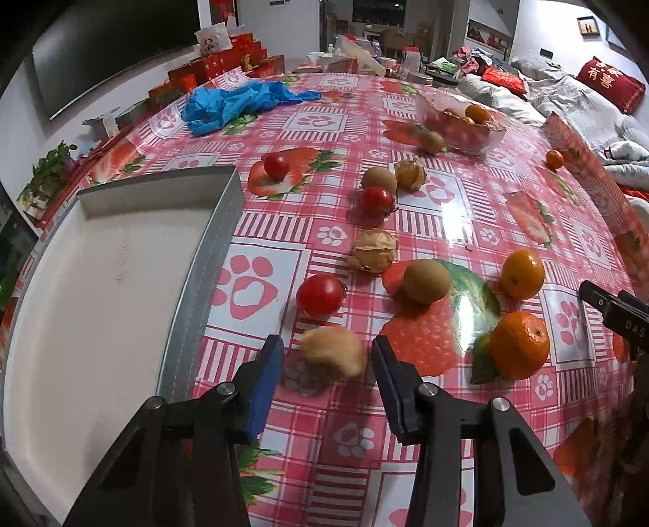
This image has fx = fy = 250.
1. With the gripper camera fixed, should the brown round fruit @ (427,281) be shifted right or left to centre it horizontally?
left
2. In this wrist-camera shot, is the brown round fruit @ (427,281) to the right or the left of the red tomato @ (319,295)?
right
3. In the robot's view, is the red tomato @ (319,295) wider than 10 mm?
yes
